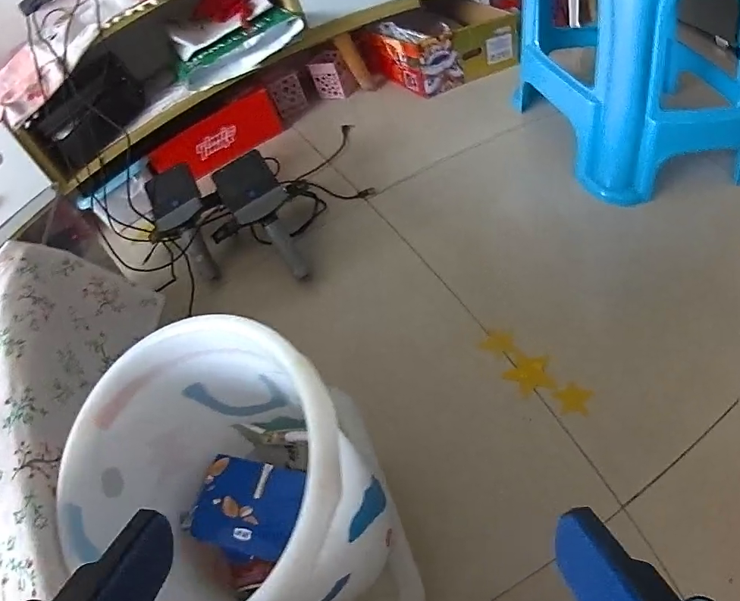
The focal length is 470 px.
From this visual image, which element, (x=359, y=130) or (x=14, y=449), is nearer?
(x=14, y=449)

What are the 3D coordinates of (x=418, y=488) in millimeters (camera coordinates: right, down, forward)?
(53, 202, 474)

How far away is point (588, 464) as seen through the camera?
0.443m

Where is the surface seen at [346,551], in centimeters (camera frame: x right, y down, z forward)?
(-1.3, 13.7, 23.0)

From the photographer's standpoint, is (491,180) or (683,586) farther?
(491,180)

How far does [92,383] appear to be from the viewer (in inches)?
14.41

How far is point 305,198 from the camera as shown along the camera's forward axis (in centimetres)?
80.8

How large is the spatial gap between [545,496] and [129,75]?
0.966m

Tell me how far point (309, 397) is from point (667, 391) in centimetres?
46.2

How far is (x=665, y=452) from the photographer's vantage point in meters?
0.426

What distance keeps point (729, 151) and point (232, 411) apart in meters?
0.959

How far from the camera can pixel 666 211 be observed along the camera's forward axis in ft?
2.047

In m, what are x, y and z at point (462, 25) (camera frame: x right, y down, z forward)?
(0.206, -0.635, 0.918)

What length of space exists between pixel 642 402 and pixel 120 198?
95.6 cm

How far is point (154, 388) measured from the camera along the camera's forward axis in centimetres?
28.5

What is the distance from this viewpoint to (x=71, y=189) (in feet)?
2.450

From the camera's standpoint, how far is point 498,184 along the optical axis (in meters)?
0.726

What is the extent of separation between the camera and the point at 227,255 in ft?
2.533

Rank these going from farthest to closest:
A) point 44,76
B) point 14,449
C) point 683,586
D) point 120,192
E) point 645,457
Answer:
1. point 120,192
2. point 44,76
3. point 645,457
4. point 683,586
5. point 14,449

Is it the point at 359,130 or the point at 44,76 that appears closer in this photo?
the point at 44,76

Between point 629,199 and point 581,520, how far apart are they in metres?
0.685

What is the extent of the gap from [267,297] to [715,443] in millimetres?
639

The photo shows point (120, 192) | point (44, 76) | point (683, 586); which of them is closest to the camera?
point (683, 586)
